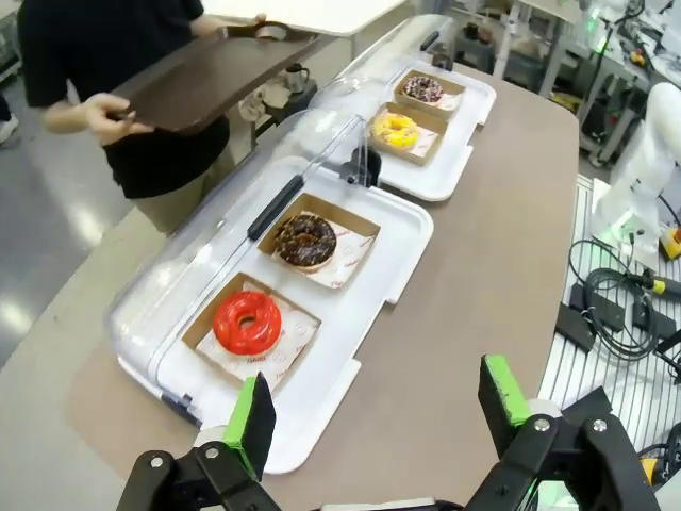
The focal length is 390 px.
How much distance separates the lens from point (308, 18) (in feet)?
3.615

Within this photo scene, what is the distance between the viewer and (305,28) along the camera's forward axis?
1.060 m

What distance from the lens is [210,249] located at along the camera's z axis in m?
0.367

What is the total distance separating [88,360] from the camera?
0.484 metres

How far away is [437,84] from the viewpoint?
2.597 feet

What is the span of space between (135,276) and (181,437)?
0.723 ft

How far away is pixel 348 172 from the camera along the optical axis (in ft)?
2.040

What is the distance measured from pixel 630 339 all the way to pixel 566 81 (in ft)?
7.835

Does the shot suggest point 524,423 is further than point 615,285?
No

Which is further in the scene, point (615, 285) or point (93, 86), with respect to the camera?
point (615, 285)

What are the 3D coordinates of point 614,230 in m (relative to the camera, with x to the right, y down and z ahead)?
(0.689, -0.077, 0.796)

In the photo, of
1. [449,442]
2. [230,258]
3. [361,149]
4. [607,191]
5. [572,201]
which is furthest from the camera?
[607,191]

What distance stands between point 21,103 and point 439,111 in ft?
11.883

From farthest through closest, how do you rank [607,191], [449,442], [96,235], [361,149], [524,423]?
[96,235] → [607,191] → [361,149] → [449,442] → [524,423]

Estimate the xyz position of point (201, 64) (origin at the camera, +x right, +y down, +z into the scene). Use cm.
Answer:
(-26.2, -37.4, 63.6)

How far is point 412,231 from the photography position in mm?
606

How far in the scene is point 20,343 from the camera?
4.273ft

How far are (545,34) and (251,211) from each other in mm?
3579

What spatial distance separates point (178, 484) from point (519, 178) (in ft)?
2.531

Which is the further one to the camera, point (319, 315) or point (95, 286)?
point (95, 286)

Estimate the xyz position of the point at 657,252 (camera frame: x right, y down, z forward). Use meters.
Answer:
(0.829, -0.022, 0.766)

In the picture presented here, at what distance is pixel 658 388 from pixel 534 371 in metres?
0.444

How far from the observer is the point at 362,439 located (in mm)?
451
